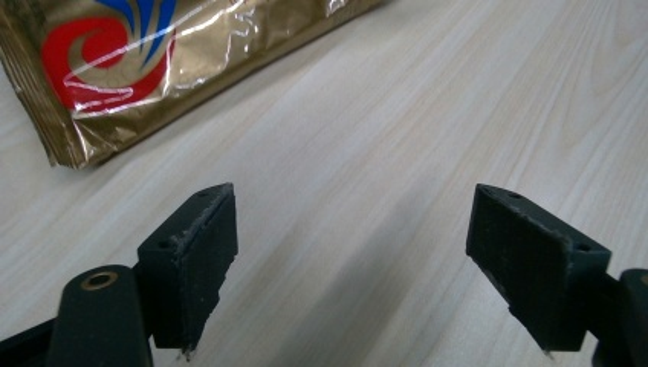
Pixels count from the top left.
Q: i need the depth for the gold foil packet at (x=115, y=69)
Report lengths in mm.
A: 137 millimeters
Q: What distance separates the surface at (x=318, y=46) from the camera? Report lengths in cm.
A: 17.2 centimeters
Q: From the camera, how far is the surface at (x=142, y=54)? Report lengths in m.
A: 0.139 meters
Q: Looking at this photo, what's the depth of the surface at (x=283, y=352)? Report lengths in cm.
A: 11.9 centimeters
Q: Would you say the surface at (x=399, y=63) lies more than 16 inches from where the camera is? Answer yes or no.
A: no
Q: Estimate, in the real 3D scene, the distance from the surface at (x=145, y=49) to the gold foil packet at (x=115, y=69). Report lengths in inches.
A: 0.6 inches
